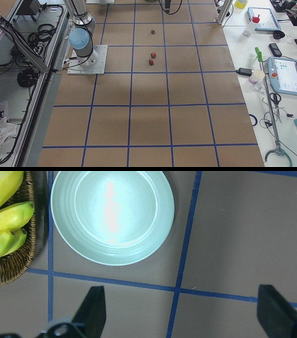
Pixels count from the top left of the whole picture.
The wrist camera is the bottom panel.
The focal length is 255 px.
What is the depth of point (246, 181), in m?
0.412
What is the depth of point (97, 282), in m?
0.475
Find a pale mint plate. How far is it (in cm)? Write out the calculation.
Pixel: (111, 203)
Edge pixels: (50, 204), (174, 204)
Size in the image = 174 - 50 = 124 px
Actual size ≈ 19.6 cm
Depth = focal length · actual size / size in the image = 255 · 19.6 / 124 = 40.3 cm
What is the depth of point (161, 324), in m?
0.500
